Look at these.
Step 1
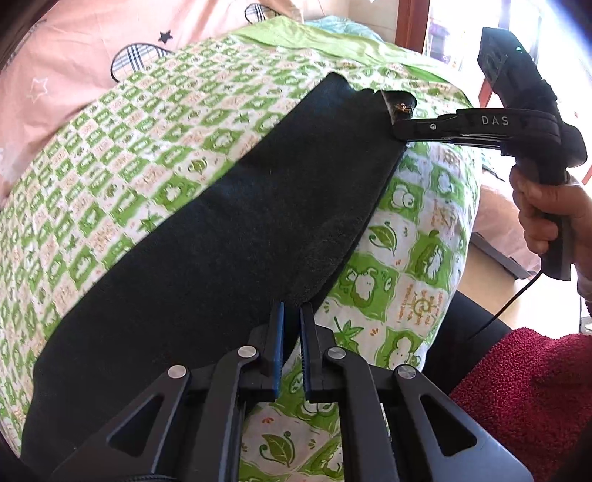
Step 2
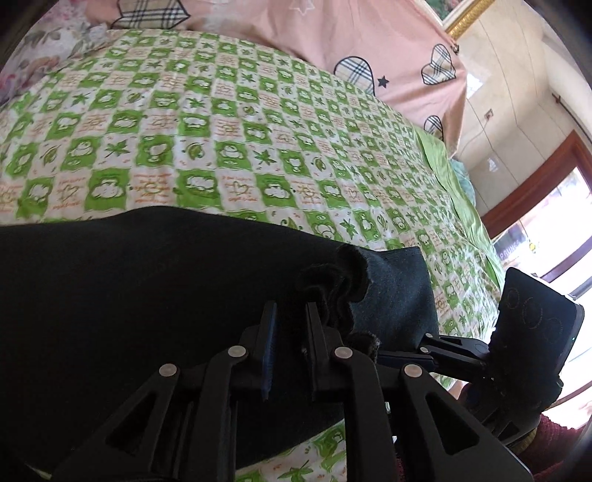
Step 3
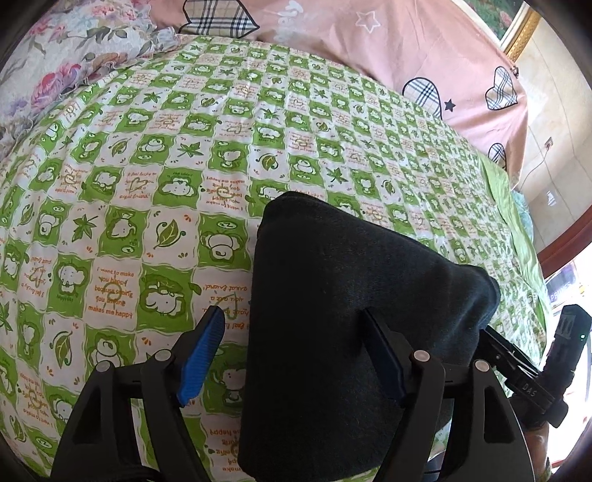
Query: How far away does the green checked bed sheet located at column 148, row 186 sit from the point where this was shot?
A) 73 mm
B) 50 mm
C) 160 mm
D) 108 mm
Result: C)
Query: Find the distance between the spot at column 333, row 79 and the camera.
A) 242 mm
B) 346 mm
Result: B)
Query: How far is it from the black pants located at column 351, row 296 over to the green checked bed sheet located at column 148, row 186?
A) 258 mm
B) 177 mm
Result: B)
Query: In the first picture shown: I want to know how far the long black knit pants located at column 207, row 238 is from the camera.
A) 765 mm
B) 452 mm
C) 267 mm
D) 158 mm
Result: D)
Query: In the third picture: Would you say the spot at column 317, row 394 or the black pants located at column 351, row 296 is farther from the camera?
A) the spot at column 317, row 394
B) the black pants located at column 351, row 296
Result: B)
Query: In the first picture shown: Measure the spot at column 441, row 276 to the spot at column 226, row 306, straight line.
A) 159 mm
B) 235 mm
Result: A)
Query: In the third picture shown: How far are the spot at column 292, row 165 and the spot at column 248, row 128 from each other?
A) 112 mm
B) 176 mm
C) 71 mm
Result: C)
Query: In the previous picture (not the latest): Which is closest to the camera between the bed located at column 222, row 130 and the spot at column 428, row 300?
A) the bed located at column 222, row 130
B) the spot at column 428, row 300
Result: B)
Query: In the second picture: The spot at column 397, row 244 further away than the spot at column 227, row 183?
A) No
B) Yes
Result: B)
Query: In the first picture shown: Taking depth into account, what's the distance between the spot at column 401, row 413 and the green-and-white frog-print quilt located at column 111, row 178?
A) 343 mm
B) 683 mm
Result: A)
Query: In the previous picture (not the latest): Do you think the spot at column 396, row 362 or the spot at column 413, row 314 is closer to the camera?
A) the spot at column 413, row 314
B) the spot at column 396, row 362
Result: B)
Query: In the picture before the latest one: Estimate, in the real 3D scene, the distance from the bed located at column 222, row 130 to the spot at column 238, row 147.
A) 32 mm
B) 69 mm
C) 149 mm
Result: A)
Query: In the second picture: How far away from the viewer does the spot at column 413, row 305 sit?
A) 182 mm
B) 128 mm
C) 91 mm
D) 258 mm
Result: A)
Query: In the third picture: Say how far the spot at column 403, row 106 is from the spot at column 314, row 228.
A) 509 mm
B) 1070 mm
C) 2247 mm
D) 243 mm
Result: A)
